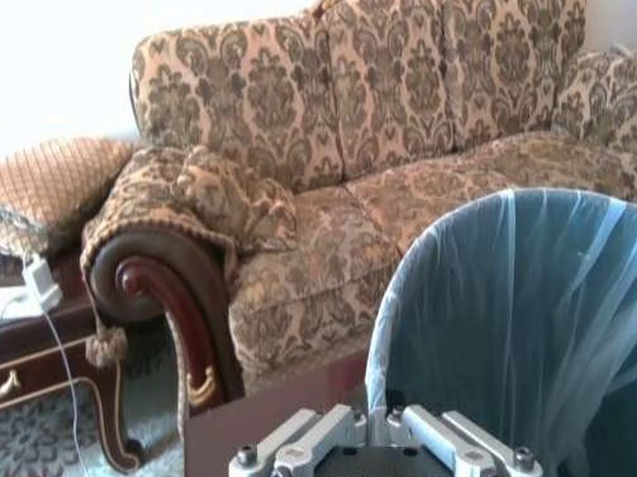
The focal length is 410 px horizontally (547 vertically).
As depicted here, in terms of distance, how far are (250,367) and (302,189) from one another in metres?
0.69

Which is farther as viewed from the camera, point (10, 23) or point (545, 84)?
point (545, 84)

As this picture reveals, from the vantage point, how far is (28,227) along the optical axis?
1359mm

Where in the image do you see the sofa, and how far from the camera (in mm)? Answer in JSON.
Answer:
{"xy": [357, 160], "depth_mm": 1808}

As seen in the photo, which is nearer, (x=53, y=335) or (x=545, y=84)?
(x=53, y=335)

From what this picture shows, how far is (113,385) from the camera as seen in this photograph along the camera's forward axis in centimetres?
128.9

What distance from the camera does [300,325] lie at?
1229 millimetres

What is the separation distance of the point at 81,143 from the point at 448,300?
169.5 cm

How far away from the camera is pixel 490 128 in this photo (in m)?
1.91

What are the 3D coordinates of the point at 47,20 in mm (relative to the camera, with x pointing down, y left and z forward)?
(-636, 1056, 1722)

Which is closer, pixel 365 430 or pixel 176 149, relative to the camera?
pixel 365 430

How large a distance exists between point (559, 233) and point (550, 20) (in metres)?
2.06

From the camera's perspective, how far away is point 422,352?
0.23m

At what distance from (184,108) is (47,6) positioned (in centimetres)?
62.9

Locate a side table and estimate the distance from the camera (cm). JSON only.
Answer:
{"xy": [15, 349], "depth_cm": 119.2}

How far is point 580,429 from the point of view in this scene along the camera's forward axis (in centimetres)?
24.7

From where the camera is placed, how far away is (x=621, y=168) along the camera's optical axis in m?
1.50

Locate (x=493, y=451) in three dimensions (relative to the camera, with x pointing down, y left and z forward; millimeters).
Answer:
(52, -57, 128)

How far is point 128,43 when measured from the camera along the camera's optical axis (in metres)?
1.80
